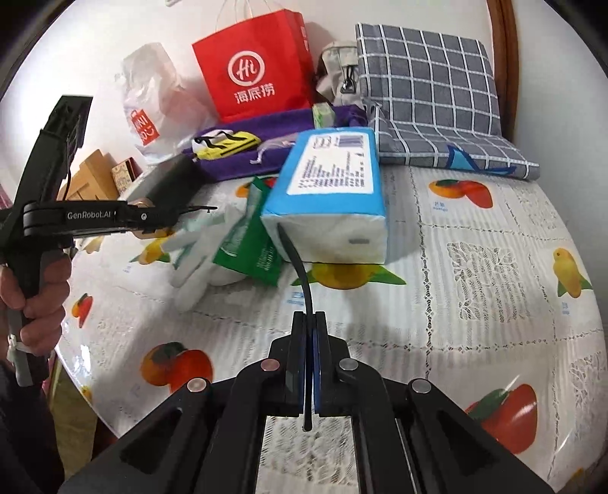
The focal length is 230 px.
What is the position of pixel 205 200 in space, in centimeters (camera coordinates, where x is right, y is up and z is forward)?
(-15.1, 8.4, 30.9)

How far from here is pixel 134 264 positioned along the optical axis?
9.90 inches

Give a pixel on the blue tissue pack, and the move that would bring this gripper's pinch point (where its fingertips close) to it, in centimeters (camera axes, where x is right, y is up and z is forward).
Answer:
(330, 197), offset (1.4, 7.9, 3.0)

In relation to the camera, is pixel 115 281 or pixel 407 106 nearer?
pixel 115 281

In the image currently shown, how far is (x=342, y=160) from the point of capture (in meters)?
0.189

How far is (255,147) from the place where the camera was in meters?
0.387

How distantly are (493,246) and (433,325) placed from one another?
4.26 inches

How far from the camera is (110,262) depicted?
27.2 cm

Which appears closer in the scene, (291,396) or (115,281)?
(291,396)

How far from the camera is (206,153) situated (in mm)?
333

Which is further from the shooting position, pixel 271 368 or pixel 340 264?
pixel 340 264

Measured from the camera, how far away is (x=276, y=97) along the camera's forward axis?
41.0 cm

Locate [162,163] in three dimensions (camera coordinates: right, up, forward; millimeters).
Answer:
(-240, 156, 305)

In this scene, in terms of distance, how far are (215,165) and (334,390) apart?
339 mm

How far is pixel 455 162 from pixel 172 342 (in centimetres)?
37.4

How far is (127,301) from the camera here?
212 mm

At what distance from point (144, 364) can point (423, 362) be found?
22.7 centimetres

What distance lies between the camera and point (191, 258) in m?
0.183
